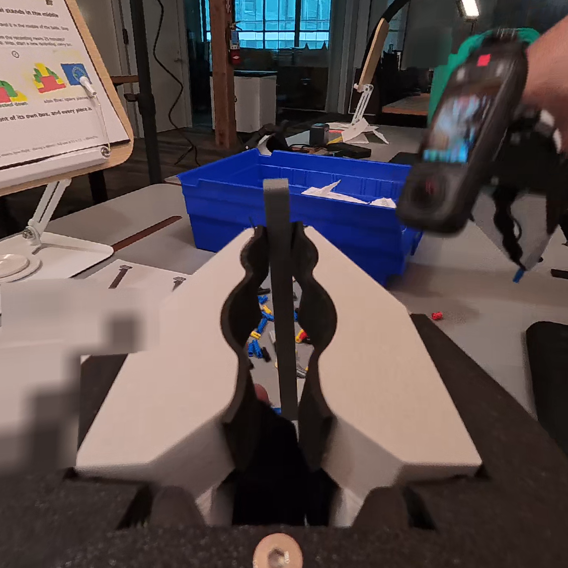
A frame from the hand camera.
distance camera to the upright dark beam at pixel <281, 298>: 5.9 inches
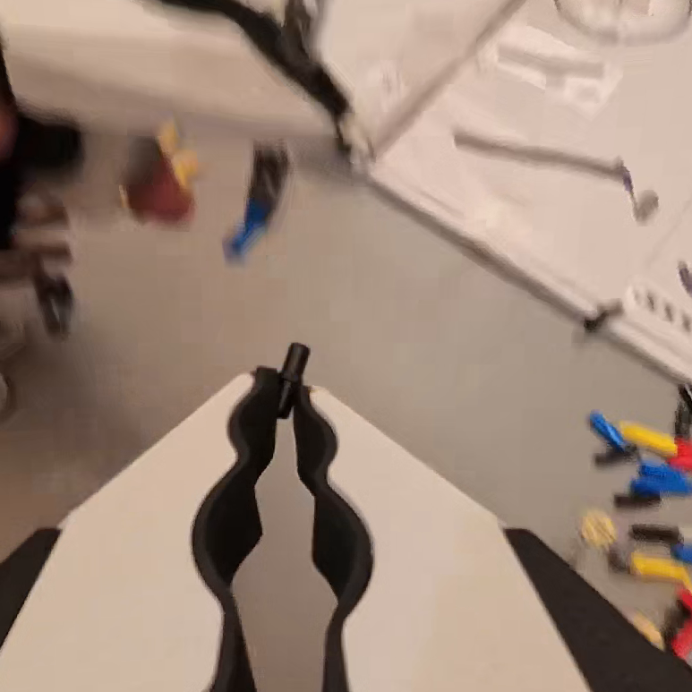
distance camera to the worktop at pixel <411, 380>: 11.2 inches
